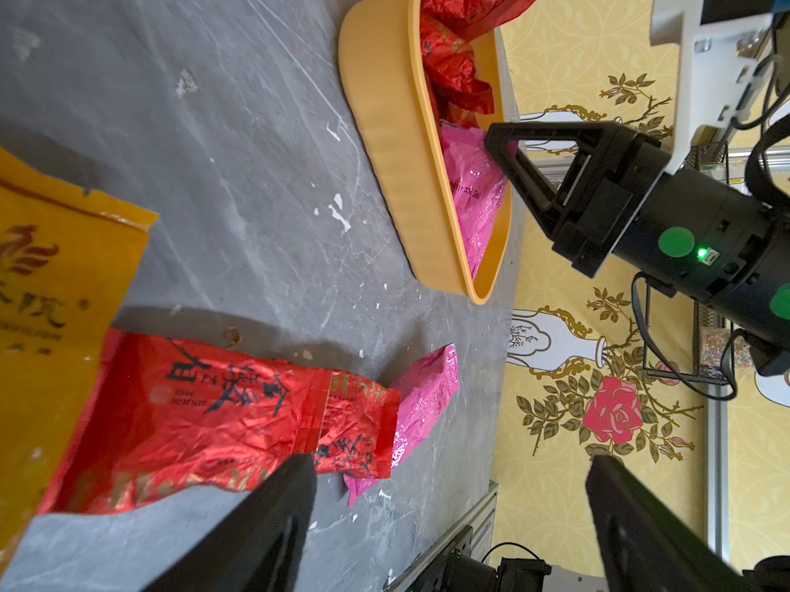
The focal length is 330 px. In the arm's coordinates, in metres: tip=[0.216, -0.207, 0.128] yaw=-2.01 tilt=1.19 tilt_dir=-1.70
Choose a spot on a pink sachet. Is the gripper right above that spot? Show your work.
Pink sachet: at (428, 383)
Going straight down, the gripper lands at: (223, 404)
Error right in the picture ≈ 0.156 m
Error up in the picture ≈ -0.060 m, after correcting for the viewing angle (in raw pixels, the point is above the landing spot)
Picture right, in the arm's axes = (cos(yaw), sin(yaw)) = (cos(-2.01), sin(-2.01)) = (-0.425, -0.905)
Picture up, in the arm's axes = (-sin(yaw), cos(yaw)) = (0.905, -0.425)
Move = error right × picture right + error up × picture up = 0.156 × (-0.425, -0.905) + (-0.060) × (0.905, -0.425) = (-0.121, -0.116) m
New position = tip + move = (0.216, -0.207) + (-0.121, -0.116) = (0.095, -0.323) m
Distance to move = √((-0.121)² + (-0.116)²) = 0.168 m
Lined up (within 0.02 m)? 0.168 ≥ 0.02, so no
